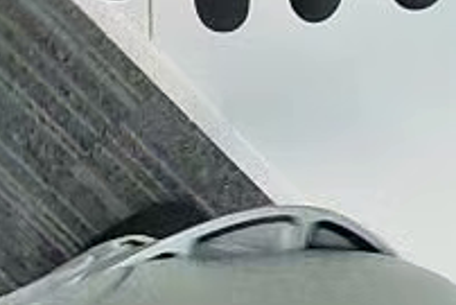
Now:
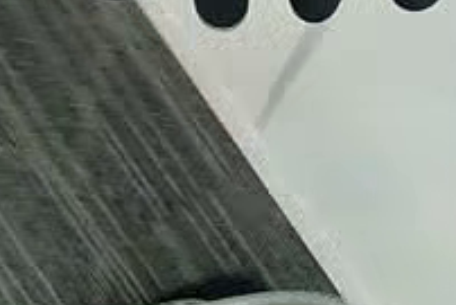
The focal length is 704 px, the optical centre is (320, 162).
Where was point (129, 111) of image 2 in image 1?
[25, 54]
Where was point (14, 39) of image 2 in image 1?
out of view
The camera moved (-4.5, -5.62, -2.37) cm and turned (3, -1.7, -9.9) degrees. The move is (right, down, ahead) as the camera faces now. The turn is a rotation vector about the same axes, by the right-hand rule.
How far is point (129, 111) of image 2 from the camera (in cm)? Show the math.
In image 1: (25, 54)
Lens distortion: small
Corrected for the turn = (25, 54) rotated by (-3, 1.7, 9.9) degrees = (71, 46)
Parallax in y = 46 - 111 = -65 px
Pixels from centre = 46 - 162 = -116 px
Depth = (focal length × move down - pixels from centre × move ahead) / parallax = (704 × (-5.62) - (-116) × (-2.37)) / (-65) = (-3956.48 - 274.92) / (-65) = -4231.4 / (-65) = 65.1 cm
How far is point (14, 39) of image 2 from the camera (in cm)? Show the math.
In image 1: out of view, so can't triangulate
Depth by eye ≈ 64.8 cm
